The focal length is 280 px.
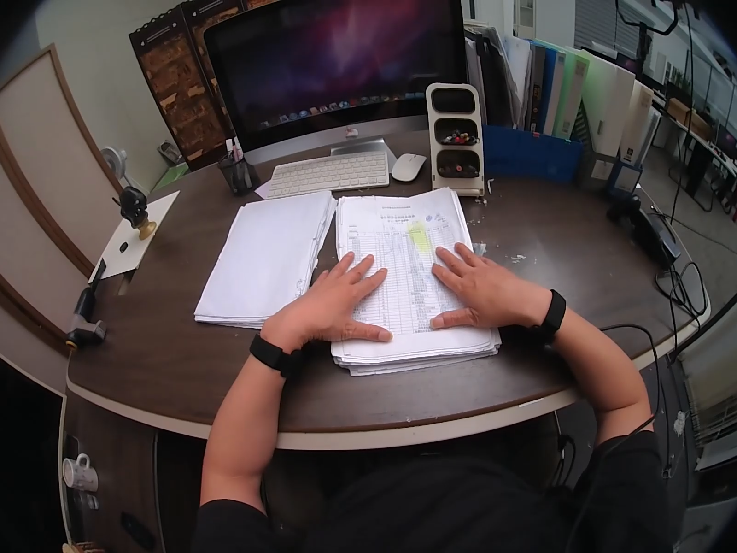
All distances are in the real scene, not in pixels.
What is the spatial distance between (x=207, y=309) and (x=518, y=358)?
48.4 cm

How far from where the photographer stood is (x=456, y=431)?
30.3 centimetres

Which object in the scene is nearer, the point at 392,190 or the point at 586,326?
the point at 586,326

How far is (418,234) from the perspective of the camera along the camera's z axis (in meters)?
0.46

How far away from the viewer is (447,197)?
0.48 metres

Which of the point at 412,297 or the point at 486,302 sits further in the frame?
the point at 412,297

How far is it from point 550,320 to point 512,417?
0.14m

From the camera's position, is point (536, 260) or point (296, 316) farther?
point (536, 260)

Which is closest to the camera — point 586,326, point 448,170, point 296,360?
point 586,326

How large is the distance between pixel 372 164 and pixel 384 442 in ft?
1.79

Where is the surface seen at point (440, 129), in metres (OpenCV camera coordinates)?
(0.137, -0.281, 0.474)

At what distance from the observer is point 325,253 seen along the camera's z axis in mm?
486

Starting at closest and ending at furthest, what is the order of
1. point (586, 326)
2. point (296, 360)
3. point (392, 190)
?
1. point (586, 326)
2. point (296, 360)
3. point (392, 190)

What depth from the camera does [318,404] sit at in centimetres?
33.0

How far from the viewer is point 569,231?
0.47 metres

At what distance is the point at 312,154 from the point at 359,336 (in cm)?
55.3

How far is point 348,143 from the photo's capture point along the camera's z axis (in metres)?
0.73

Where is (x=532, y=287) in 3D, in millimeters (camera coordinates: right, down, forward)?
(194, 11, 296)

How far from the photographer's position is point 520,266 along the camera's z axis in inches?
16.47

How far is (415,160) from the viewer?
58.6 cm

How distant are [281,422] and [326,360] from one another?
0.349ft

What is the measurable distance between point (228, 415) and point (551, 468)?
0.53 meters

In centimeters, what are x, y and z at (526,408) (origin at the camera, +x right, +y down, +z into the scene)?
(21.0, 17.4, 30.2)
